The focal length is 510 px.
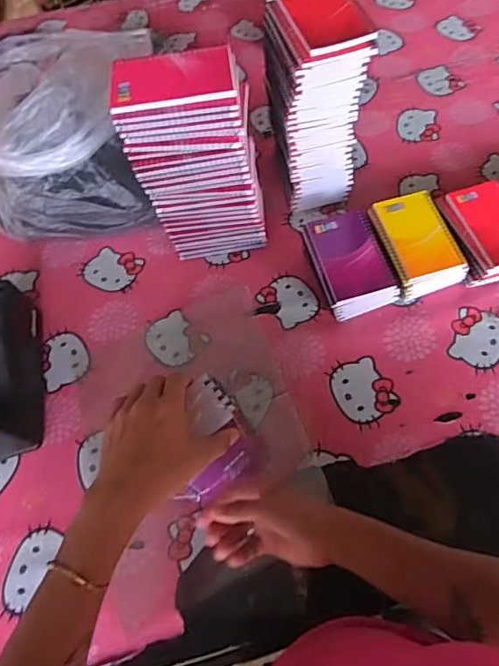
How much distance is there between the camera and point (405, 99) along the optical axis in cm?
85.3

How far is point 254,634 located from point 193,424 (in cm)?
23.1

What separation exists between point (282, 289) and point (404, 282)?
173mm

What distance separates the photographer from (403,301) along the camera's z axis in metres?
0.68

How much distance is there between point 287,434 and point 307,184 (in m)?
0.35

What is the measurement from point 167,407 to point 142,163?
28.1cm

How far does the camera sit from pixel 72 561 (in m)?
0.42

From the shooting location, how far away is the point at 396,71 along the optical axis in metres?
0.89

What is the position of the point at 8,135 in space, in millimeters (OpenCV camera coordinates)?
(-307, -256, 645)

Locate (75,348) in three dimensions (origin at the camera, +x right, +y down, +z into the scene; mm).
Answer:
(-236, 16, 728)

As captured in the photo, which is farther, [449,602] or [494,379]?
[494,379]

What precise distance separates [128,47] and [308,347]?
0.59 m

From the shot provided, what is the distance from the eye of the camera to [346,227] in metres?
0.68

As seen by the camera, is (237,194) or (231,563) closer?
(231,563)

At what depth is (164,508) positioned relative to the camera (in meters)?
0.63

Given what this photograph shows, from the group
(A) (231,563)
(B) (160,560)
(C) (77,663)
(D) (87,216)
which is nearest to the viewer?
(C) (77,663)

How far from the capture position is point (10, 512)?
0.66 metres

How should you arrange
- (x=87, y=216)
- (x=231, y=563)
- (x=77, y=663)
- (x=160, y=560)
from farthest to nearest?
(x=87, y=216)
(x=160, y=560)
(x=231, y=563)
(x=77, y=663)

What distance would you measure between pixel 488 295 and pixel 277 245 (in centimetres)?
31.1

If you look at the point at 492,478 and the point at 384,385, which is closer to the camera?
the point at 492,478

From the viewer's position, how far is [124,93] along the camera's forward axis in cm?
52.0

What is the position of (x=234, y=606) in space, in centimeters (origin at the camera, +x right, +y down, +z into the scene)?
(-1.1, 28.0, 58.5)

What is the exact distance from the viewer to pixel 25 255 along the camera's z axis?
807 mm
